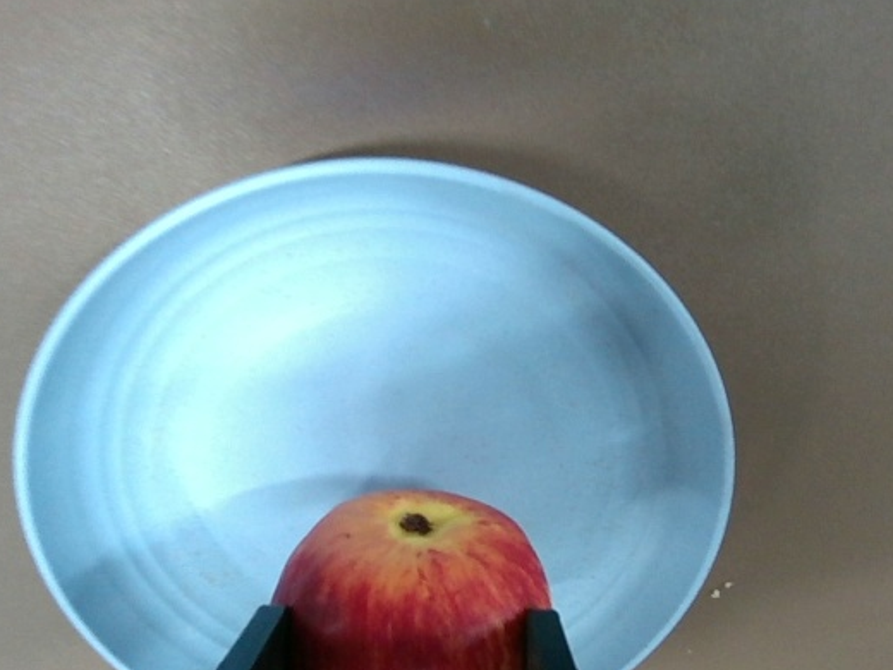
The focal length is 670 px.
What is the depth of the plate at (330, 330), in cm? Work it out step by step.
True span ≈ 18.5 cm
Edge pixels: (17, 426), (729, 413)
Apparent span = √((729 - 17)² + (426 - 413)²) = 712 px
Distance = focal length × true span / apparent span = 670 × 18.5 / 712 = 17.4 cm
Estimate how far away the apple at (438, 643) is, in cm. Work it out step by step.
True span ≈ 5.1 cm
Edge pixels: (292, 656), (523, 636)
Apparent span = √((523 - 292)² + (656 - 636)²) = 232 px
Distance = focal length × true span / apparent span = 670 × 5.1 / 232 = 14.7 cm
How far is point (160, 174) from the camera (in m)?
0.168
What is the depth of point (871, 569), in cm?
24.3
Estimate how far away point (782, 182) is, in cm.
17.8
